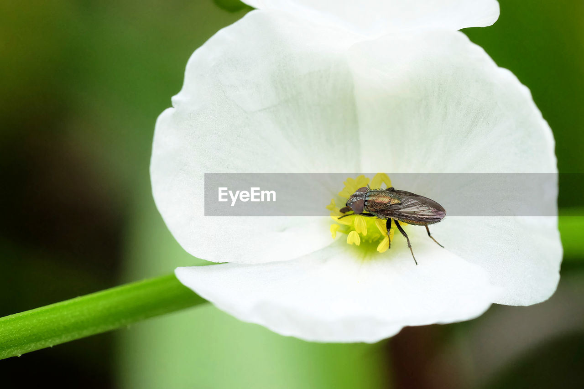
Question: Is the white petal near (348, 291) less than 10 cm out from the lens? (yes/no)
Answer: yes

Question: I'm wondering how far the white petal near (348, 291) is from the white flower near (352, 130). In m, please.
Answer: The 3D distance between the white flower near (352, 130) and the white petal near (348, 291) comes to 0.014 m.

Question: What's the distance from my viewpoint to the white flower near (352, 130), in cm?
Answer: Along the camera's viewing axis, the white flower near (352, 130) is 7.2 cm out.

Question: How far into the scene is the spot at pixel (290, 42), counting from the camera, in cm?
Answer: The spot at pixel (290, 42) sits 6.7 cm from the camera.

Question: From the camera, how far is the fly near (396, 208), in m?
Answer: The fly near (396, 208) has a depth from the camera of 0.069 m.

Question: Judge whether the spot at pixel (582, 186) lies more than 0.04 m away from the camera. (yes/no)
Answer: yes

